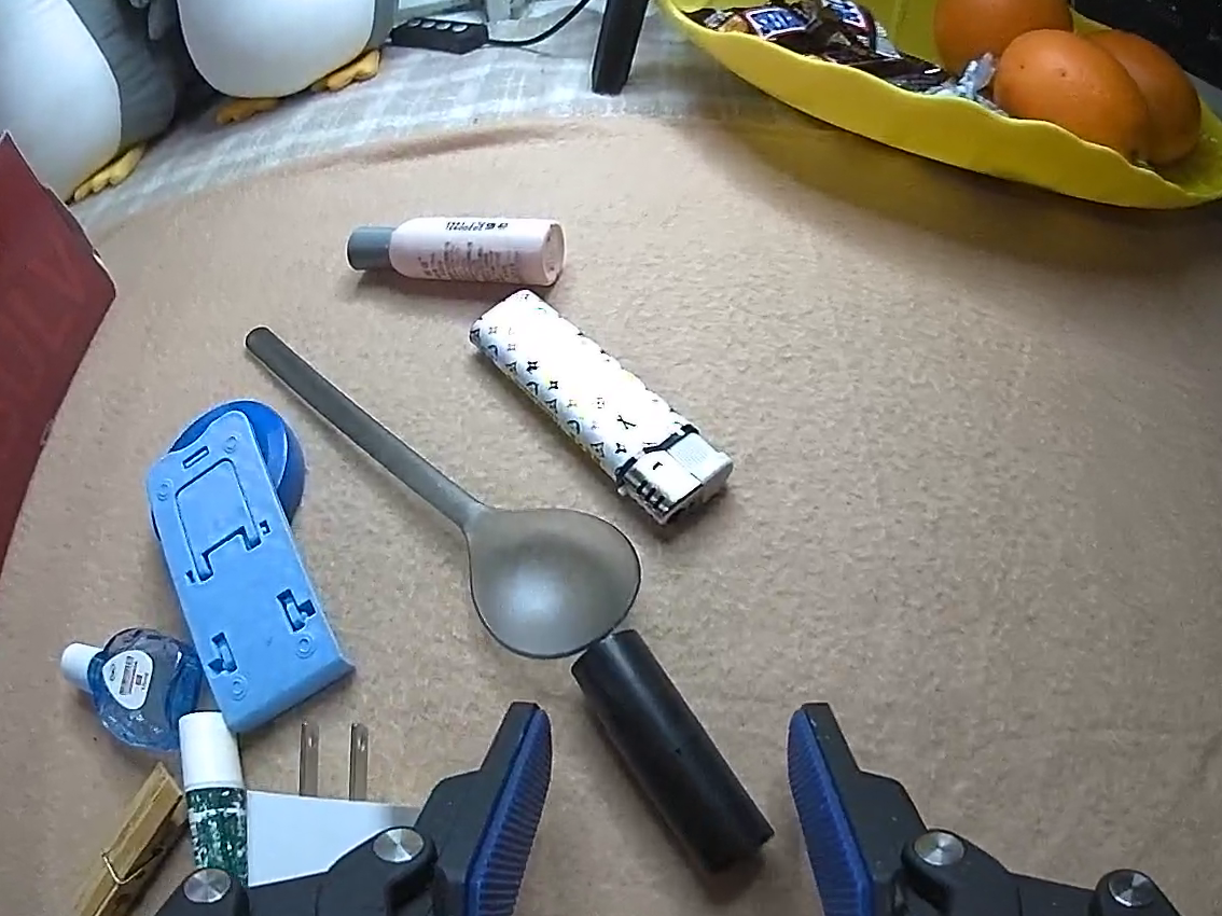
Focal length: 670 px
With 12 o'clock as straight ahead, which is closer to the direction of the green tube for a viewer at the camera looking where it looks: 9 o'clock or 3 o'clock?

9 o'clock

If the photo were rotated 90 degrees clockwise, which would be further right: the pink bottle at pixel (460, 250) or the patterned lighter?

the pink bottle

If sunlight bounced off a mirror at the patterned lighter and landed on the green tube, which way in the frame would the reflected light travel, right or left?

left

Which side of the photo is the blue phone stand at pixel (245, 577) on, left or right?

left

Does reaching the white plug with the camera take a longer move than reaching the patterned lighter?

no

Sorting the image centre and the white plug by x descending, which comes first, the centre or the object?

the centre

